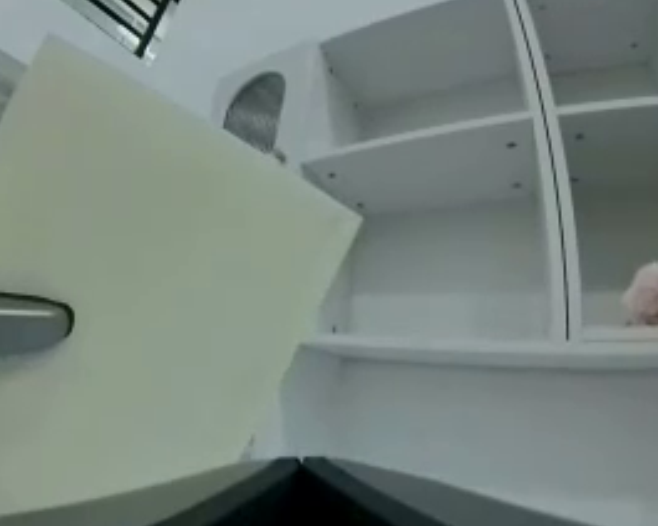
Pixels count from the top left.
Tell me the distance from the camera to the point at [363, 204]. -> approx. 30.8 in
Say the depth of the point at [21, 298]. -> approx. 6.4 in
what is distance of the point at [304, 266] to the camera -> approx. 10.2 in
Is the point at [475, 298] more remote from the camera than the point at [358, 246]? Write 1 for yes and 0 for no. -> 0
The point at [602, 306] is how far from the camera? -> approx. 21.9 in
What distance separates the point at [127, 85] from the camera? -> approx. 7.1 in
